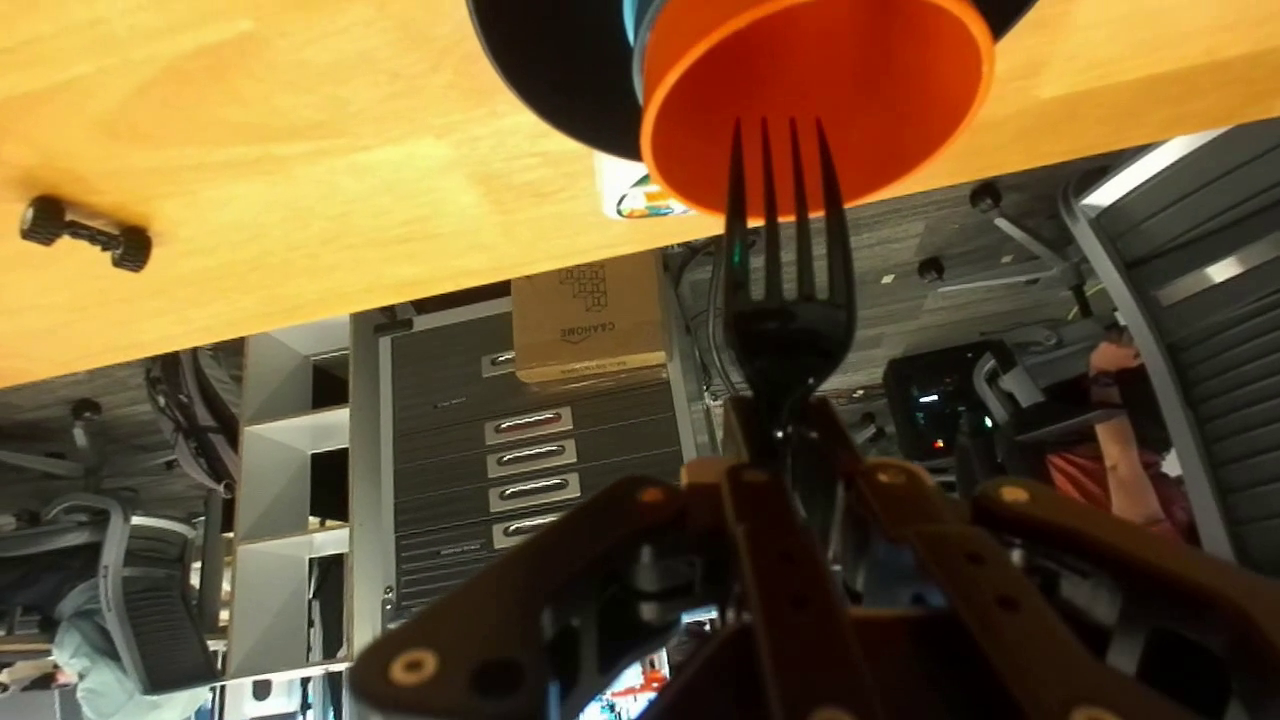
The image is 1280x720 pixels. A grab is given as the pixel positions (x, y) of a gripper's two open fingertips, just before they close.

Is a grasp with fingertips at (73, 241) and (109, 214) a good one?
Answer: Yes

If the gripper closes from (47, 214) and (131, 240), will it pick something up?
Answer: No

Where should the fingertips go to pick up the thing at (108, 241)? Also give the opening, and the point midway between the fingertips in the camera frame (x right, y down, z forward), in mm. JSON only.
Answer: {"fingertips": [[62, 246], [116, 206]], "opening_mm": 52, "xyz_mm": [-271, -67, 359]}

